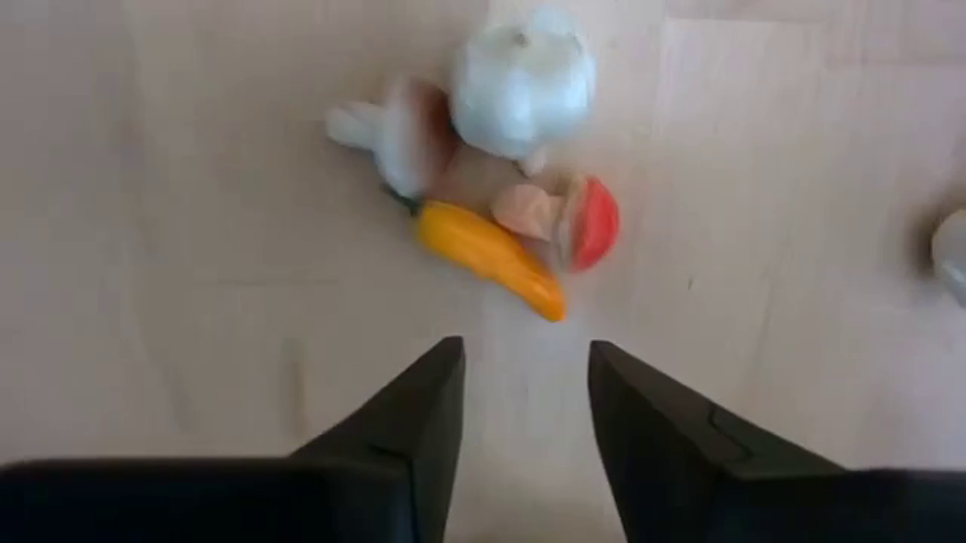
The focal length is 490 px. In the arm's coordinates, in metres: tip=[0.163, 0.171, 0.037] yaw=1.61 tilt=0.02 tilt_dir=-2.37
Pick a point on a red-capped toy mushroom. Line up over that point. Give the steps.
Red-capped toy mushroom: pixel (571, 219)
Where the gripper would land: (524, 303)
Gap right in the image ≈ 0.011 m
Gap up in the image ≈ 0.026 m
Image right, in the arm's axes = (cos(yaw), sin(yaw)) = (cos(1.61), sin(1.61)) = (-0.039, 0.999)
Image up, in the arm's axes = (-sin(yaw), cos(yaw)) = (-0.999, -0.039)
Move = gap right · image right + gap up · image up = 0.011 · (-0.039, 0.999) + 0.026 · (-0.999, -0.039) = (-0.026, 0.010) m
Goal = tip + move = (0.163, 0.171) + (-0.026, 0.010) = (0.137, 0.181) m
Distance to move = √((-0.026)² + 0.010²) = 0.028 m
Already lined up (within 0.02 m)? 0.028 ≥ 0.02, so no
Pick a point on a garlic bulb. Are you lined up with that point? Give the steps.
Garlic bulb: pixel (524, 73)
Where the gripper would land: (524, 303)
Gap right in the image ≈ -0.003 m
Gap up in the image ≈ 0.059 m
Image right, in the arm's axes = (cos(yaw), sin(yaw)) = (cos(1.61), sin(1.61)) = (-0.039, 0.999)
Image up, in the arm's axes = (-sin(yaw), cos(yaw)) = (-0.999, -0.039)
Move = gap right · image right + gap up · image up = -0.003 · (-0.039, 0.999) + 0.059 · (-0.999, -0.039) = (-0.059, -0.005) m
Goal = tip + move = (0.163, 0.171) + (-0.059, -0.005) = (0.104, 0.166) m
Distance to move = √((-0.059)² + (-0.005)²) = 0.059 m
Lined up (within 0.02 m)? 0.059 ≥ 0.02, so no
